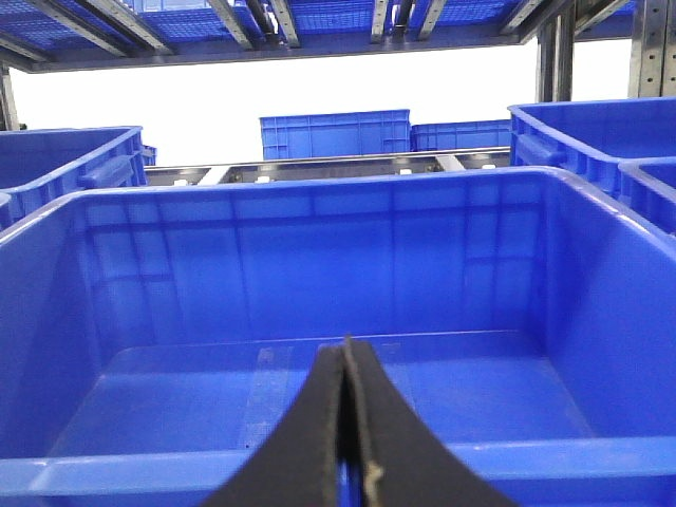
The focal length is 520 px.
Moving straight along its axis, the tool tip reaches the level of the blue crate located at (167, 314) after 34.3 centimeters.
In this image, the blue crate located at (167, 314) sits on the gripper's left.
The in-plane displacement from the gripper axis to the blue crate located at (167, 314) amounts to 16.5 centimeters left and 16.9 centimeters down.
